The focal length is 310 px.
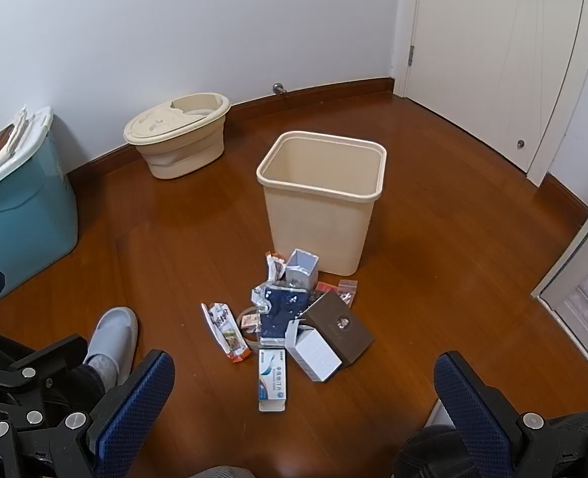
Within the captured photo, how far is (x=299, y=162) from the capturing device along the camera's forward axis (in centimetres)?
73.7

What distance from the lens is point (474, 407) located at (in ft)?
0.245

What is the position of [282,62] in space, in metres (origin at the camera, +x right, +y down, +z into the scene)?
(-0.056, -0.780, 1.219)

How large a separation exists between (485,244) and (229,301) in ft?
2.399

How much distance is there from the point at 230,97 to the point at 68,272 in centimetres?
93.0

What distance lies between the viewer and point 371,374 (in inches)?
22.44

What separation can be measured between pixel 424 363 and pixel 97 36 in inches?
54.44

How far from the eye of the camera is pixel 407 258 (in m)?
0.768

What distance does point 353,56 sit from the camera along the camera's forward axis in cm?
135.3

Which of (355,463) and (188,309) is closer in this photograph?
(355,463)

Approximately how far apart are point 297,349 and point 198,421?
246mm

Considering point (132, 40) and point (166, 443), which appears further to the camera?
point (132, 40)

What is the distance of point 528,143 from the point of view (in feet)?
3.232

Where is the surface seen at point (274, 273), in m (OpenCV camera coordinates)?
(-0.045, 0.079, 0.706)

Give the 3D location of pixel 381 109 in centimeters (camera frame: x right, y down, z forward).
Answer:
(42.1, -64.5, 139.8)

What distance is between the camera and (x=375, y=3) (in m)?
1.166

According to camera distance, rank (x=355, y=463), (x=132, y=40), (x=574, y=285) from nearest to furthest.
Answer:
(x=355, y=463), (x=574, y=285), (x=132, y=40)

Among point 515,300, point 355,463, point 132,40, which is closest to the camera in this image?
point 355,463

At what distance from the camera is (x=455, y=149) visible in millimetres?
1154

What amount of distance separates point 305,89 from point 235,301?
3.614 feet

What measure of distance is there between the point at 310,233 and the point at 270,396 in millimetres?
339

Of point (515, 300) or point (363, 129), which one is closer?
point (515, 300)

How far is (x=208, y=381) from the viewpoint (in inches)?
22.34
